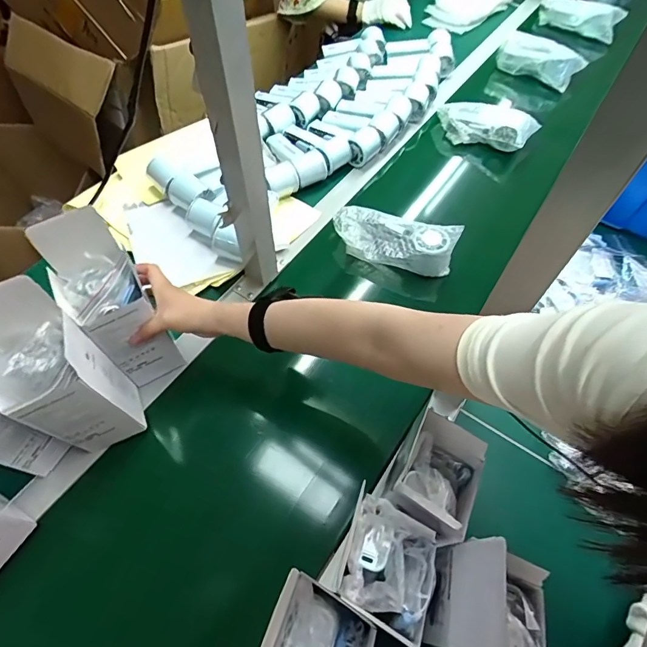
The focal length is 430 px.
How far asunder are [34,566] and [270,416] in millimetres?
392

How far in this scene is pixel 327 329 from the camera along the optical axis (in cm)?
41.3

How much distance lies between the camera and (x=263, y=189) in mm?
541

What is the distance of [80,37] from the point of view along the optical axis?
1105 millimetres

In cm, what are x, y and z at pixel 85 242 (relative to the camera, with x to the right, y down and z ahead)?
(-25.8, -8.8, 46.0)

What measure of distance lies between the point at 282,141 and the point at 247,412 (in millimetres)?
519

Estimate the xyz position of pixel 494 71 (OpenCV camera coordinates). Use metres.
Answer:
(0.395, -0.584, 0.984)

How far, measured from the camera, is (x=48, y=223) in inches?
16.79

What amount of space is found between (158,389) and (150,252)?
0.25 meters

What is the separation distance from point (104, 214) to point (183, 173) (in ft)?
0.50

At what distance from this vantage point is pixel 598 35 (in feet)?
3.37

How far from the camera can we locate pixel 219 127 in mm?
461

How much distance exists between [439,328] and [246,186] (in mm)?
323

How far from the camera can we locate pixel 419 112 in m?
0.89

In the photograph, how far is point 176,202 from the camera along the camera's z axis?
727mm

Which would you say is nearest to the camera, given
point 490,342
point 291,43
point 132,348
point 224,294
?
point 490,342

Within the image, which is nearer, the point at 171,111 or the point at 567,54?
the point at 567,54

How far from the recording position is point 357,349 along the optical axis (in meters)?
0.40

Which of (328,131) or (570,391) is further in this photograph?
(328,131)

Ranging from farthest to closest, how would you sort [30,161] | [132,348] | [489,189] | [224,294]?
[30,161], [489,189], [224,294], [132,348]

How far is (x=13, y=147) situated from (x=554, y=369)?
1.88 meters

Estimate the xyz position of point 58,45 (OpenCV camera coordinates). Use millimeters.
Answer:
(-655, -688, 1051)

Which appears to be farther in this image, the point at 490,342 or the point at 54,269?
the point at 54,269
